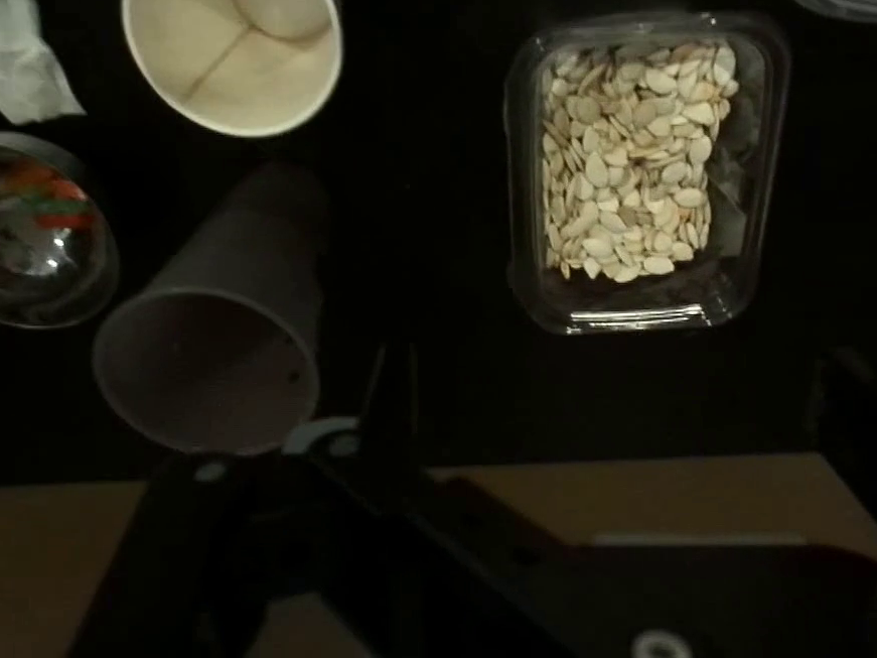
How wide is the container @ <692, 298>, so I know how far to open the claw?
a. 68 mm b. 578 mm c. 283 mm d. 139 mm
d
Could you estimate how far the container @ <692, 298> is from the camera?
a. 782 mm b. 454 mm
b
